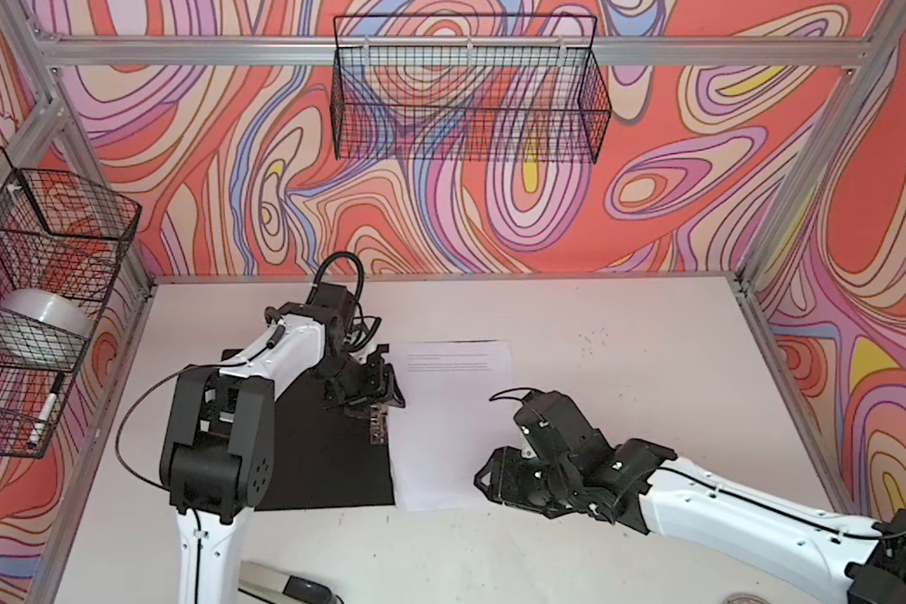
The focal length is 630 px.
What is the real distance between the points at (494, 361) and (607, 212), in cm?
36.1
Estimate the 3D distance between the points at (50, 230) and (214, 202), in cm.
29.8
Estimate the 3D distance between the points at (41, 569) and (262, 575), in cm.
35.3
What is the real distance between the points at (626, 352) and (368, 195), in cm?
53.9
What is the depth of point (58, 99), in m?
0.947
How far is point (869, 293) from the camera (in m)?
0.943
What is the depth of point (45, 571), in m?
0.915
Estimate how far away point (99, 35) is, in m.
0.908
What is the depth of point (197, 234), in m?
1.196
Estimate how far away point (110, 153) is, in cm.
105.0
